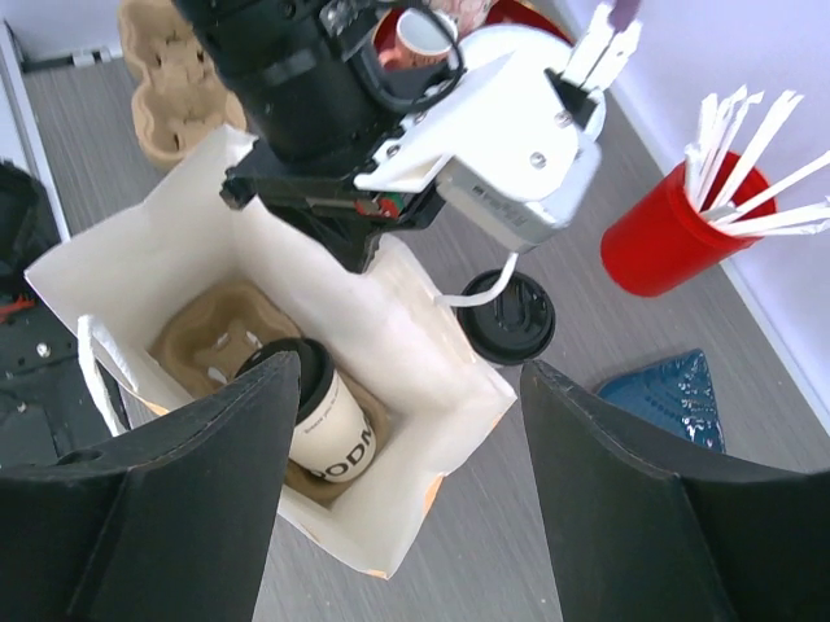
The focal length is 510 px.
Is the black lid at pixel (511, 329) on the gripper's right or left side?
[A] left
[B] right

[B]

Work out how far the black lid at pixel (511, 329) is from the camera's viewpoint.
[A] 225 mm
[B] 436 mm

[B]

